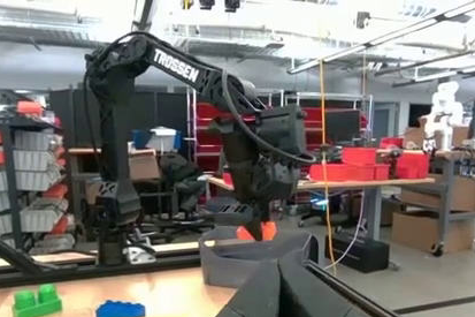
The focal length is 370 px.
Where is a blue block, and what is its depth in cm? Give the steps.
Location: (115, 310)
Edges: (96, 311), (144, 311)
Size in the image = 144 - 96 = 48 px
True size ≈ 6.8 cm
Distance = focal length · true size / size in the image = 370 · 6.8 / 48 = 52.4 cm
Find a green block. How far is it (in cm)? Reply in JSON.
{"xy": [31, 307], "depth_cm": 54.5}
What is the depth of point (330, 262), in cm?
319.5
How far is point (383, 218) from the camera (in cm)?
394.5
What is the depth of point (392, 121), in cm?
524.6
